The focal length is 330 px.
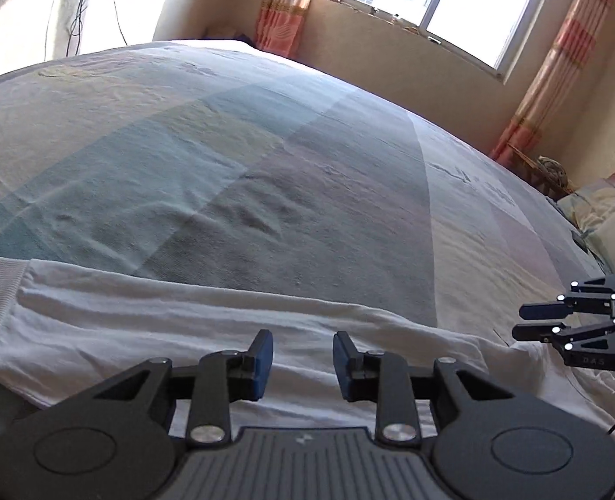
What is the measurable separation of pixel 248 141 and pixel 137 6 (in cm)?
157.0

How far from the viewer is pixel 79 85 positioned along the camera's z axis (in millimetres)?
422

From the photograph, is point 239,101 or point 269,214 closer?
point 269,214

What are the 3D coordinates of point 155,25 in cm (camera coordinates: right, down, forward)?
(-86.2, -129.9, 139.5)

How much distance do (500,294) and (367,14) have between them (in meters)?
2.279

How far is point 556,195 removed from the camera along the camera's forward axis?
1.461 meters

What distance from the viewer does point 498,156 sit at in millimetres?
2027

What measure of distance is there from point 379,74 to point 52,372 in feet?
7.961

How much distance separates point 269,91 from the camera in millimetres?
655

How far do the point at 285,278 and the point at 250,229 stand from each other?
0.062m

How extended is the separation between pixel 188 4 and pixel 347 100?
1537mm

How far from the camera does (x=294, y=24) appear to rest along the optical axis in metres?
1.850

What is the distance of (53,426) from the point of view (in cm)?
4.8

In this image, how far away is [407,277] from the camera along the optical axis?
0.320 metres

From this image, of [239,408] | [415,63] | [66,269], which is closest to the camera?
[239,408]

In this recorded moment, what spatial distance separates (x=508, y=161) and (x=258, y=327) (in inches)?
91.92

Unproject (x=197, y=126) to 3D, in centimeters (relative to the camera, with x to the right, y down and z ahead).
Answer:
(-15.2, -17.3, 41.4)

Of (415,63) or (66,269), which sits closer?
(66,269)

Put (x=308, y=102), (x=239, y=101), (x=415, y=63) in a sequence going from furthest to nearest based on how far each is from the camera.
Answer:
1. (x=415, y=63)
2. (x=308, y=102)
3. (x=239, y=101)

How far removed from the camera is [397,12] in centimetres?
184.9

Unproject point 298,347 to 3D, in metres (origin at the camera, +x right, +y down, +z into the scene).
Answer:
(-0.006, 0.067, 0.217)

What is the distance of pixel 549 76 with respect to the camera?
5.051 feet

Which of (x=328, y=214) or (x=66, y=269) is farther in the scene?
(x=328, y=214)
